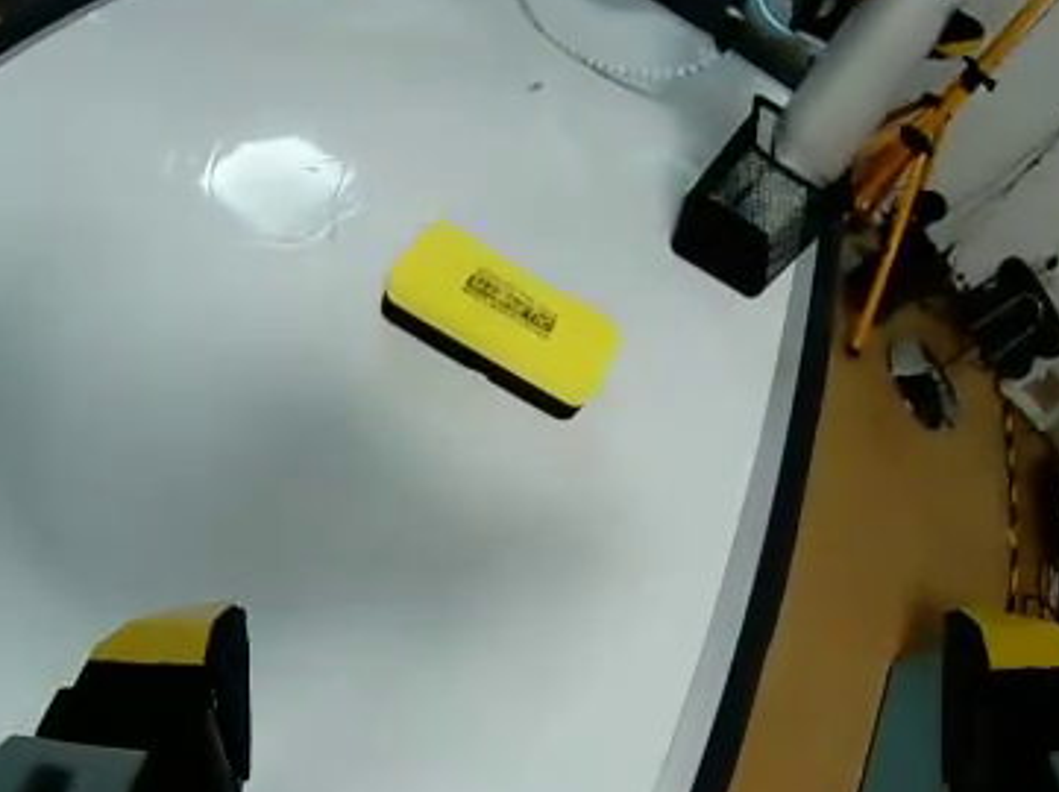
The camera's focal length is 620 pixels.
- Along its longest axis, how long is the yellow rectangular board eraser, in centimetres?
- Looks like 11.0 cm.
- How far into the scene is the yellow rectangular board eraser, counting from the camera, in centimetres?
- I'd say 28.0 cm.
